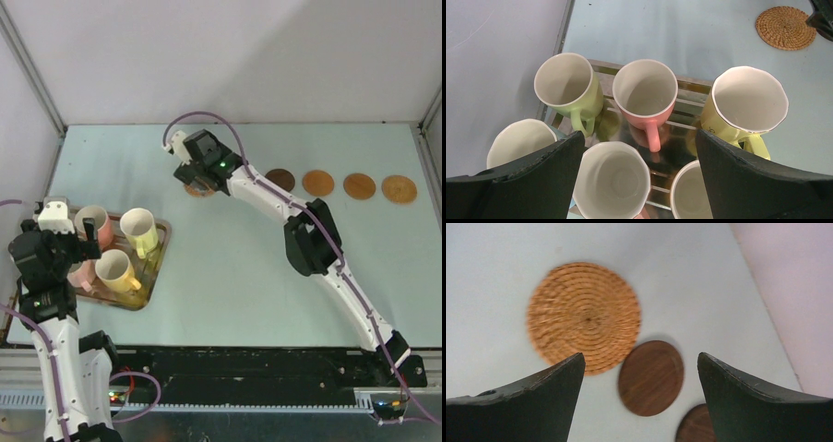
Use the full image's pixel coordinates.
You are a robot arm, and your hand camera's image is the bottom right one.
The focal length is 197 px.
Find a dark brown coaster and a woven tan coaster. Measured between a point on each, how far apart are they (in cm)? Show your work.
Dark brown coaster: at (651, 377), depth ≈ 22.6 cm
Woven tan coaster: at (583, 317), depth ≈ 18.3 cm
Difference in the image plane ≈ 9.2 cm
Depth difference = 22.6 − 18.3 = 4.3 cm
Distance = √(difference in the image plane² + depth difference²) = √(9.2² + 4.3²) = 10.2 cm
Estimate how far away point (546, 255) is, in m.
0.166
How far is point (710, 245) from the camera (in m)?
0.257
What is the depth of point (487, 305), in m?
0.150
